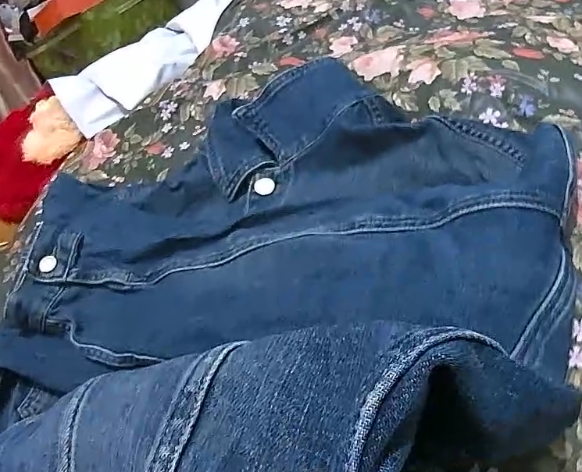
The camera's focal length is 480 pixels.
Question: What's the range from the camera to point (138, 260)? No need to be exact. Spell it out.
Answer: four hundred six millimetres

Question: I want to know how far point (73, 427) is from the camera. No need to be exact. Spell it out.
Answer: one hundred sixty-three millimetres

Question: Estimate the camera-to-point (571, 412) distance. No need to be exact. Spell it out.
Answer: one hundred thirty-five millimetres

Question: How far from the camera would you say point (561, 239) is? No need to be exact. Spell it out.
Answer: two hundred nineteen millimetres

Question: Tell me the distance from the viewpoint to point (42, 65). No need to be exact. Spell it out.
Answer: one thousand five hundred ninety-four millimetres

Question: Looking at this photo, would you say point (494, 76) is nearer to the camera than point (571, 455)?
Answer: no

